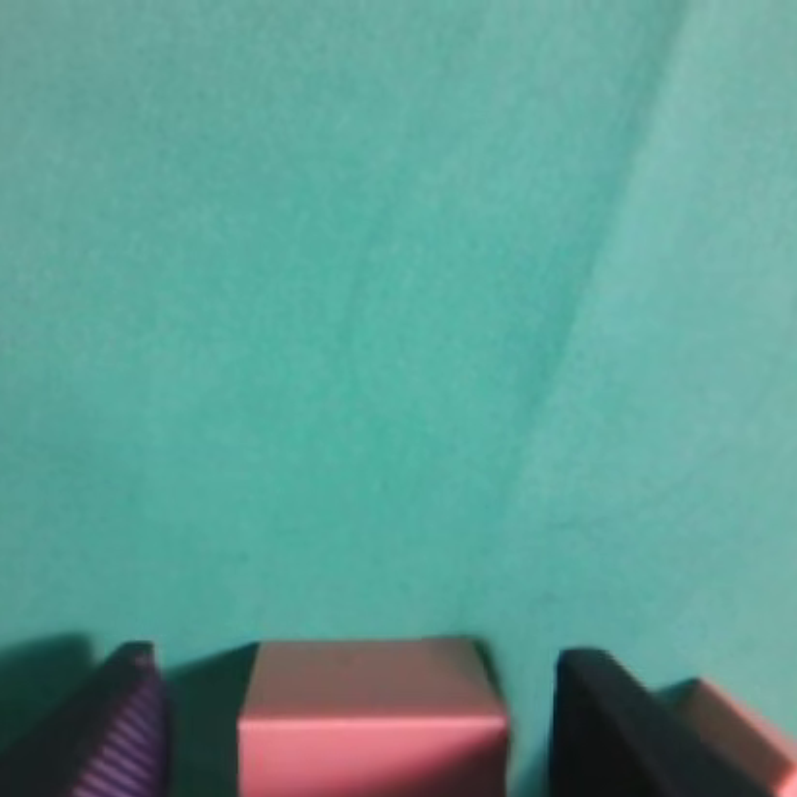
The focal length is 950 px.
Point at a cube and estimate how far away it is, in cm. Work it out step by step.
Location: (374, 743)
Edges: (240, 783), (503, 783)
Size in pixels = 503 - 240 = 263 px
True size ≈ 2.9 cm
Distance from the camera = focal length * true size / size in pixels = 950 * 2.9 / 263 = 10.5 cm
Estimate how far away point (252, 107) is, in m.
0.136
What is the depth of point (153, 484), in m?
0.136
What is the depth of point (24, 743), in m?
0.091
